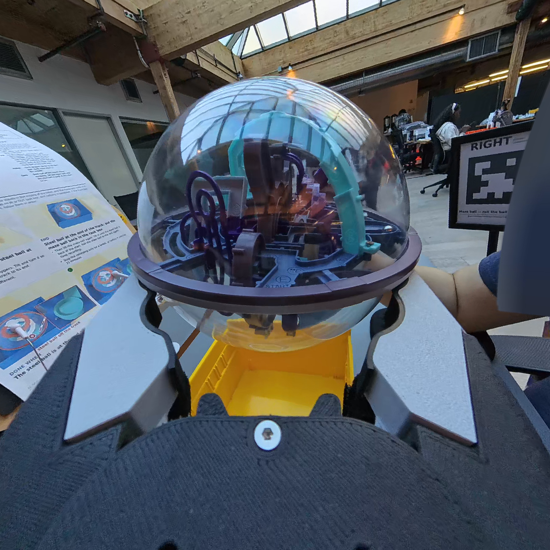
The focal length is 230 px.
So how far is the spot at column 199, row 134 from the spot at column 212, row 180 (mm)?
Roughly 26 millimetres
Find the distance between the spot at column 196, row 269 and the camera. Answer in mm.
Roughly 95 millimetres
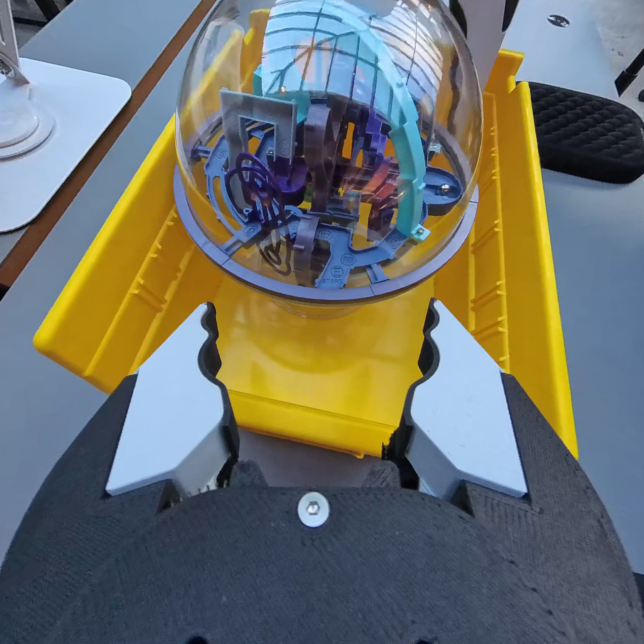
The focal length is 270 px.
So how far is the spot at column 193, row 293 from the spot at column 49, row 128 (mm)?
Roughly 266 millimetres
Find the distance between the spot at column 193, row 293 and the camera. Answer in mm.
Roughly 194 millimetres
